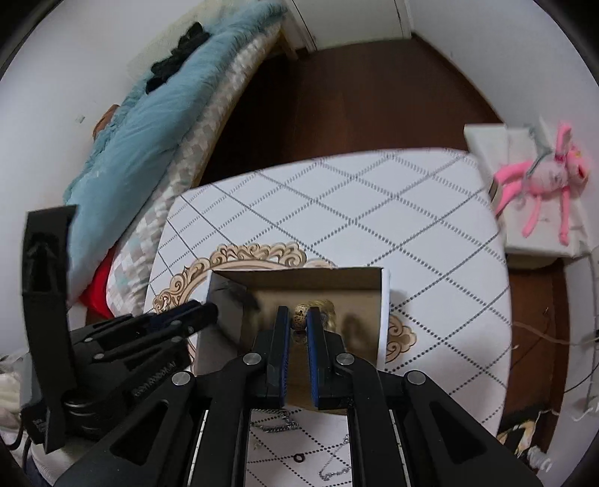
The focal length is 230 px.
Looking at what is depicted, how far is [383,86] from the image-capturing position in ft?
3.125

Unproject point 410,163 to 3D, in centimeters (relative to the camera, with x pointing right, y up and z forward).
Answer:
(15.1, 12.2, 26.7)

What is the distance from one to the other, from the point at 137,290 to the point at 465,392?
574 millimetres

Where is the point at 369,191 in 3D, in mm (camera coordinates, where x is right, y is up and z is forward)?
(90, 79, 276)

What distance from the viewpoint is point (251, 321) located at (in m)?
0.271

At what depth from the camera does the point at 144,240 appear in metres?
0.429

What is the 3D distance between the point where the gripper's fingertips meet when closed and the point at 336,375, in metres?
0.059

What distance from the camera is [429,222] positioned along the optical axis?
23.4cm

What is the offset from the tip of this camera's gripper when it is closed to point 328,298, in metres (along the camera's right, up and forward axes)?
(0.031, -0.011, 0.115)

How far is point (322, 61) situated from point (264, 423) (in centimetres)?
195.6

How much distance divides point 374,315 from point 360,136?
2.914 feet

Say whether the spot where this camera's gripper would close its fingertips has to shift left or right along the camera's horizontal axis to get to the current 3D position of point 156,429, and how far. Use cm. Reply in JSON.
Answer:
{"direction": "left", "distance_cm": 4.4}

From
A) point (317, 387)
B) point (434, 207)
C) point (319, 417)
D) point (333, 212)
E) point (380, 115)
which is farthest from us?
point (380, 115)

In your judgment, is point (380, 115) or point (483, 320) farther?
point (380, 115)

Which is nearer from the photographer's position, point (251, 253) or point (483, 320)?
point (483, 320)

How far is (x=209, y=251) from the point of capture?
0.343 meters

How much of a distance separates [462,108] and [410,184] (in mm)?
1028

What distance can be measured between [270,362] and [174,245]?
0.382 meters

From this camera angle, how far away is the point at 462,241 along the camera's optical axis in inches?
8.29

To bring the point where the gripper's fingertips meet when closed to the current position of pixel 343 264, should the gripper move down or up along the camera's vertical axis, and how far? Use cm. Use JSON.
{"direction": "up", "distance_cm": 2.5}

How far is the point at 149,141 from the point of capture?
0.410 m

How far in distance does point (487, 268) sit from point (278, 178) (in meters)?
0.311

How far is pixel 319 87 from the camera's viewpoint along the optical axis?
1124mm

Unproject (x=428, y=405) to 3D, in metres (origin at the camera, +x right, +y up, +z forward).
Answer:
(0.038, -0.044, 0.049)

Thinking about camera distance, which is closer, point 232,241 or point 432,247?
point 432,247

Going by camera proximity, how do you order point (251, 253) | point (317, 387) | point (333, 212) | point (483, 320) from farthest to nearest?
point (251, 253)
point (333, 212)
point (483, 320)
point (317, 387)

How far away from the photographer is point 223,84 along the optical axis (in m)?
0.641
